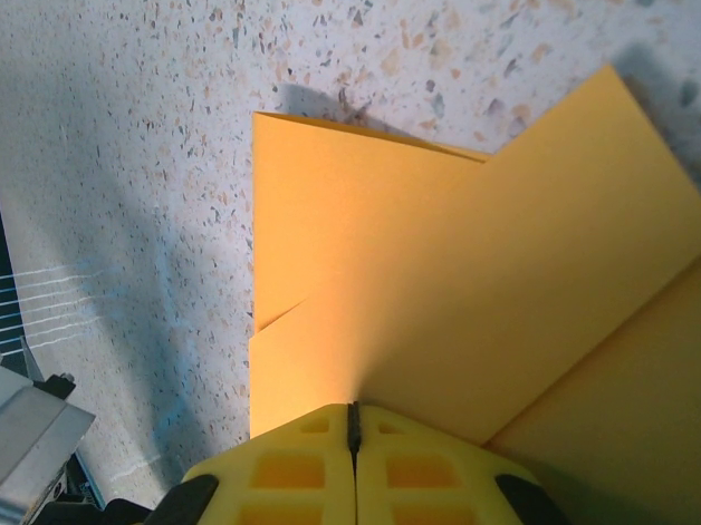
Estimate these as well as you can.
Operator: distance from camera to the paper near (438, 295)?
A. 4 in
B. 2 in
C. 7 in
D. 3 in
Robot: D. 3 in
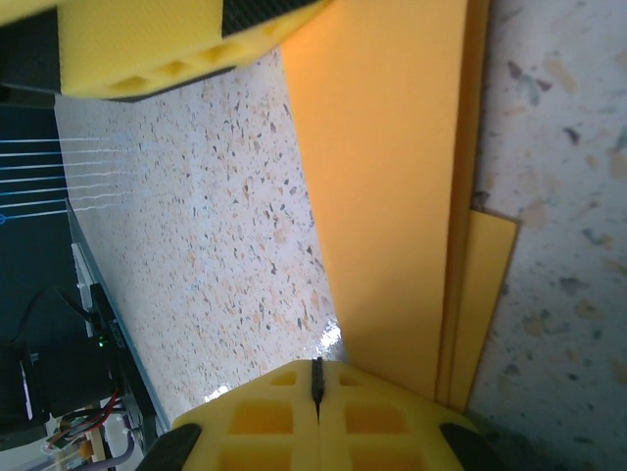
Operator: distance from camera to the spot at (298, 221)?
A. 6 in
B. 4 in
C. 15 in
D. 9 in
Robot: B. 4 in
